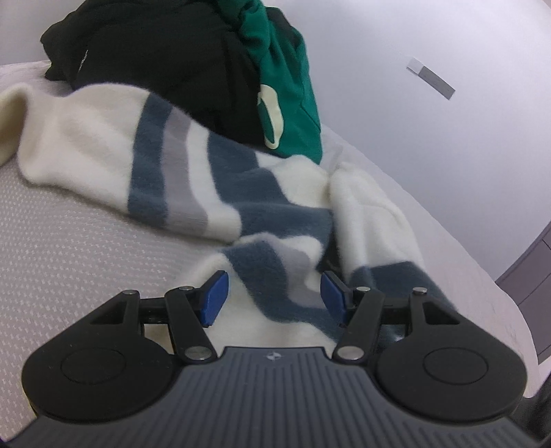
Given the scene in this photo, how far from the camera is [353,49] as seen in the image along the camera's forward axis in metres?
1.383

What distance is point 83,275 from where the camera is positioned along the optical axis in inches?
5.82

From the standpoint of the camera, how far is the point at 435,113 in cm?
132.4

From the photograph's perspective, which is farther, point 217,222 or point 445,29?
point 445,29

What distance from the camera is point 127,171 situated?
0.217 m

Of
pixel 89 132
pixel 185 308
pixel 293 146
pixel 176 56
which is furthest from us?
pixel 293 146

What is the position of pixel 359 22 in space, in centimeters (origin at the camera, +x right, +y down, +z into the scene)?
(55.8, -132.1, 128.6)

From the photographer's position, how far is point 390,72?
4.435ft

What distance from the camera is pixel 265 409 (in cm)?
4.3

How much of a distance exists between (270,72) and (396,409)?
0.392 m

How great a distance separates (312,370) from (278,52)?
1.305 ft

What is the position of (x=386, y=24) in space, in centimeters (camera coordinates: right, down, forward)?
(72.5, -128.5, 122.2)

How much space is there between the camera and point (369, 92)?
1.459 meters

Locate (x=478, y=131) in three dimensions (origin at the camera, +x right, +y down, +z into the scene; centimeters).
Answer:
(131.4, -57.6, 122.2)

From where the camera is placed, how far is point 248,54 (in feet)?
1.035

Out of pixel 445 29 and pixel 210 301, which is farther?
pixel 445 29

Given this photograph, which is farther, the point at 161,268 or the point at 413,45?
the point at 413,45

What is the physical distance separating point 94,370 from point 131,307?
37 millimetres

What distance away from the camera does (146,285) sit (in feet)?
0.571

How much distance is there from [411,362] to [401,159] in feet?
5.658

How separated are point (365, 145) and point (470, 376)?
1728 mm

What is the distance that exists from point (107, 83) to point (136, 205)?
0.579 ft

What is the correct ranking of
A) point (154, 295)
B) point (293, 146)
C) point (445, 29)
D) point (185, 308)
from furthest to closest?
point (445, 29) > point (293, 146) > point (154, 295) > point (185, 308)
